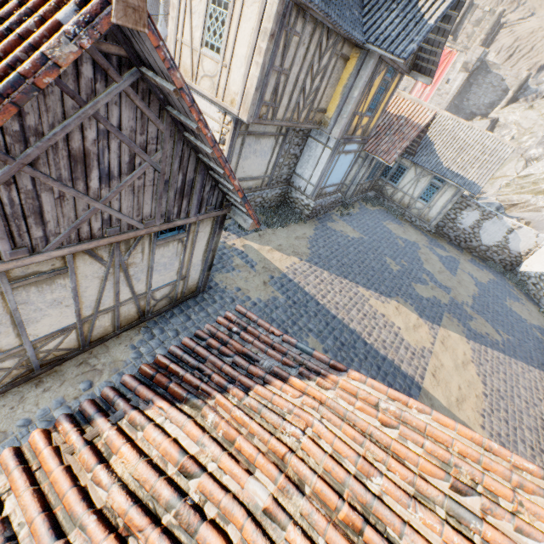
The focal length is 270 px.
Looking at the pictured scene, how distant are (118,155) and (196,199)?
64.1 inches

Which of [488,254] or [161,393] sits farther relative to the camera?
[488,254]

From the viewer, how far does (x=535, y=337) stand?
43.8 feet

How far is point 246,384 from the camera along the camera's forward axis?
2.84m

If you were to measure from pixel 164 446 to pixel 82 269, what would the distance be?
11.3 feet

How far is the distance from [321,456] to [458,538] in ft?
3.25

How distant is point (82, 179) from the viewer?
3.31 metres

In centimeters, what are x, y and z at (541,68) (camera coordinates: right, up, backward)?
(5792, 4383, -5856)

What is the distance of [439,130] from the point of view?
18.0 metres

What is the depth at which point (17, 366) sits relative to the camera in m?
4.68

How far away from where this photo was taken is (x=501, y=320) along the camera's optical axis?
1345 centimetres

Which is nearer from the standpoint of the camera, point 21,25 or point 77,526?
point 77,526

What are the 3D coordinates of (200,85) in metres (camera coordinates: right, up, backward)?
(-2.31, 6.01, -8.77)

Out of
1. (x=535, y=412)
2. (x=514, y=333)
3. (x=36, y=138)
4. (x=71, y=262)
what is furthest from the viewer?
(x=514, y=333)

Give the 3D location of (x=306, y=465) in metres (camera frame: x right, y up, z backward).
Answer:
(0.28, -1.56, -2.19)

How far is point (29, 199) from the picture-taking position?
3.02 m

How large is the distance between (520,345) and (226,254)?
13.7 metres

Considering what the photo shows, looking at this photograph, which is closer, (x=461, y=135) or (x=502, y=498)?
(x=502, y=498)

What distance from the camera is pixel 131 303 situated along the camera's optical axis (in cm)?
593

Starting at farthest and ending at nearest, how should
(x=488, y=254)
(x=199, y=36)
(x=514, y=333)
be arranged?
(x=488, y=254) → (x=514, y=333) → (x=199, y=36)

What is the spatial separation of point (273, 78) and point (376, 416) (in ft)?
28.8

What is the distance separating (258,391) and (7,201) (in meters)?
3.32

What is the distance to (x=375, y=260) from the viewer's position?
1338 cm
